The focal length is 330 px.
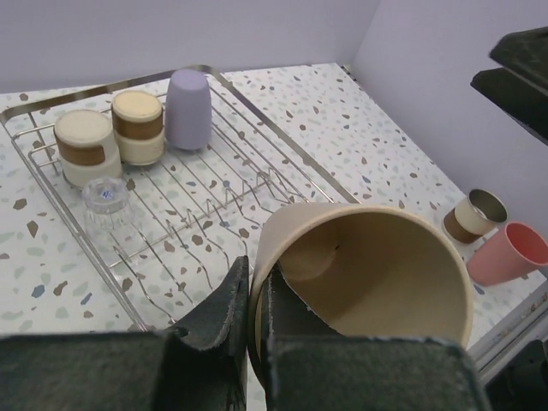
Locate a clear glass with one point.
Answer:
[107,201]

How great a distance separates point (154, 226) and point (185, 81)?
213mm

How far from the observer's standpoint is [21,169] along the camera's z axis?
47.8 centimetres

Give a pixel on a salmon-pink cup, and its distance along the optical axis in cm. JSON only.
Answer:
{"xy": [509, 253], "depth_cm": 49.9}

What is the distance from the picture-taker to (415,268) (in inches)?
5.96

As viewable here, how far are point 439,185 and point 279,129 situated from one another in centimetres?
36.1

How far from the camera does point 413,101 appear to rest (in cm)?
81.4

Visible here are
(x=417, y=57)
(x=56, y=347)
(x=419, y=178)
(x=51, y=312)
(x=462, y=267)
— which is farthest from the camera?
(x=417, y=57)

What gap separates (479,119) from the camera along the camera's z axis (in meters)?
0.70

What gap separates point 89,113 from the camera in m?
0.42

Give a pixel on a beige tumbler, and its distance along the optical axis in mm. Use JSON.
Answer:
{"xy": [377, 274], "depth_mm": 180}

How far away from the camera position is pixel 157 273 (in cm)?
44.0

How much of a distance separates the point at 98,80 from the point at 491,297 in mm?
812

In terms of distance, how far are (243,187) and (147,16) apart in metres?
0.35

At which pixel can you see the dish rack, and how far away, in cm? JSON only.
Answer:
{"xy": [215, 197], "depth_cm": 53.7}

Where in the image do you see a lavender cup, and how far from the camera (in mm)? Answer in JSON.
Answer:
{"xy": [189, 110], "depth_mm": 491}

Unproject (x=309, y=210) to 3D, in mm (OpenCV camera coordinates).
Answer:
(13, 1, 150)

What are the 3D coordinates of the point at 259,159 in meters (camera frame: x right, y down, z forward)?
(-0.037, -0.089, 0.613)

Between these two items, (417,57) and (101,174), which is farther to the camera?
(417,57)

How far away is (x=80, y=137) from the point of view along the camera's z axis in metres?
0.40

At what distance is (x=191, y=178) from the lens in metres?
0.55

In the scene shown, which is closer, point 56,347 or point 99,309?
point 56,347
